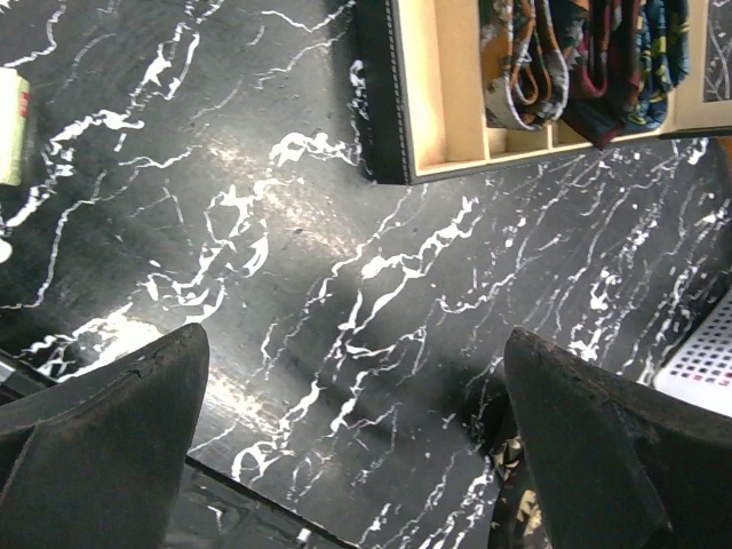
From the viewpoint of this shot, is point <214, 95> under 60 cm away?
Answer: yes
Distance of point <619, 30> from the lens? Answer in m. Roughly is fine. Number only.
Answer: 0.35
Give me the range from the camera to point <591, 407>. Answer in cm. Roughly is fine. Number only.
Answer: 9
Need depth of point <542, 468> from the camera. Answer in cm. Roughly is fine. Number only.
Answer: 12
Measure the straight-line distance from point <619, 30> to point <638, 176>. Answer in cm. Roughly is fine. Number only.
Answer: 18
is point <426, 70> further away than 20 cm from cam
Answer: yes
